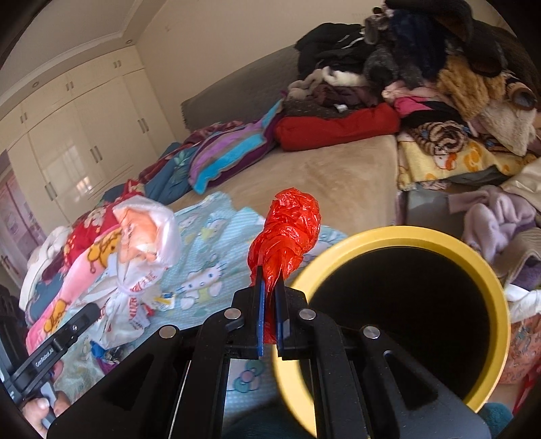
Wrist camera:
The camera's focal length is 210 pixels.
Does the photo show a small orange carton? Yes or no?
no
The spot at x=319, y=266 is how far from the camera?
9.3 inches
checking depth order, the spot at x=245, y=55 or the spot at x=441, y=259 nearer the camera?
the spot at x=441, y=259
